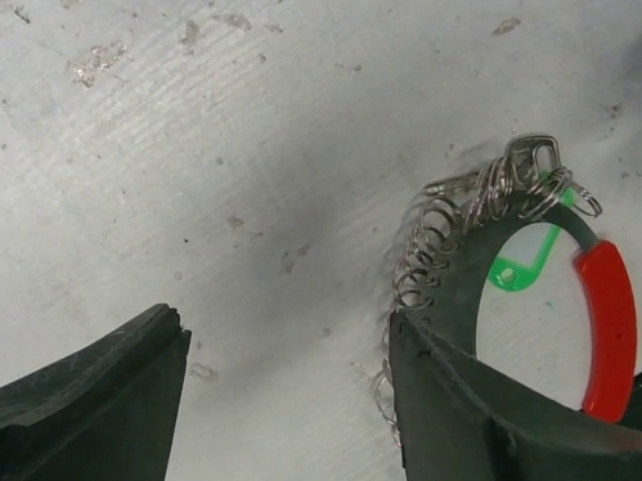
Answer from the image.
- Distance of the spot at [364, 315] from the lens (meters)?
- Roughly 0.223 m.
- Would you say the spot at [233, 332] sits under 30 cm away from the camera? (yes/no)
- yes
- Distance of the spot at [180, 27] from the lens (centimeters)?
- Around 19.3 cm.
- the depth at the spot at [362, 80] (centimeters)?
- Estimated at 20.3 cm.
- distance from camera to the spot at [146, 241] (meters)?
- About 0.207 m.
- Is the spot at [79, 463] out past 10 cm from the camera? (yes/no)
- no
